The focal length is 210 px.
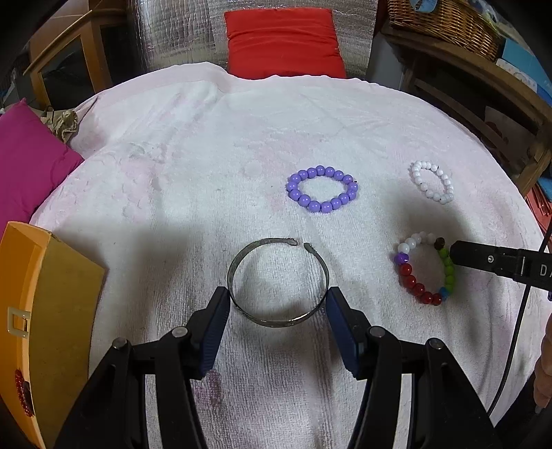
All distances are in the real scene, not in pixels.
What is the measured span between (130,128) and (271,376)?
493mm

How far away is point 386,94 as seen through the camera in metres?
0.399

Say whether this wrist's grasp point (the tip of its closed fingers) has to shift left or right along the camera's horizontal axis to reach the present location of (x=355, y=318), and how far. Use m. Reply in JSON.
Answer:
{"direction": "right", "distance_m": 0.037}

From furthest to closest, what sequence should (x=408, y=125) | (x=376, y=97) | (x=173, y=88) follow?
(x=376, y=97)
(x=173, y=88)
(x=408, y=125)

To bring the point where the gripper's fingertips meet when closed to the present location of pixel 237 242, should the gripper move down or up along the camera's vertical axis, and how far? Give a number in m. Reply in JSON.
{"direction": "up", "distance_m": 0.030}

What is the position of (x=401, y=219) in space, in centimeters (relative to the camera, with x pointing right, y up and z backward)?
(10.9, 1.5, -16.0)

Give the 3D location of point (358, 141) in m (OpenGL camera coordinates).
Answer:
(0.099, 0.114, -0.221)

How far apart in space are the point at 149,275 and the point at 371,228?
176 millimetres

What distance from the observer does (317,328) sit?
0.118 meters

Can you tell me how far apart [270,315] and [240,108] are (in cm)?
31.7

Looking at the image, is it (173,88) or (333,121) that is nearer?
(333,121)

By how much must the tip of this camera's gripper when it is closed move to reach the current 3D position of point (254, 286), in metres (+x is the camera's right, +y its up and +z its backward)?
(-0.014, 0.002, -0.006)

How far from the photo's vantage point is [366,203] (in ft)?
0.555

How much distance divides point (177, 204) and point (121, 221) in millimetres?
64

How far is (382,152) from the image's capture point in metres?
0.212

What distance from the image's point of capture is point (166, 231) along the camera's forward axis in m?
0.161

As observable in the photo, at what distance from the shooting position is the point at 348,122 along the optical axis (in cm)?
25.5

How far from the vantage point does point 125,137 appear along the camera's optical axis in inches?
11.84

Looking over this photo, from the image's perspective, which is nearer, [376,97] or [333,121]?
[333,121]

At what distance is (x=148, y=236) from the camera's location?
0.159 metres

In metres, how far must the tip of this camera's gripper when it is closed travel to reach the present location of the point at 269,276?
0.013

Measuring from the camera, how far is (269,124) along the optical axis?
252 millimetres

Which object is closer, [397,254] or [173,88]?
[397,254]

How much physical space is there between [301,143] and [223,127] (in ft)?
0.379

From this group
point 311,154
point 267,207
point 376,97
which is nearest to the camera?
point 267,207

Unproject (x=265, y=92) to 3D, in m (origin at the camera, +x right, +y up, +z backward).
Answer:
(-0.021, 0.293, -0.358)

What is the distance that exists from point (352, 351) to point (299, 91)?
17.42 inches
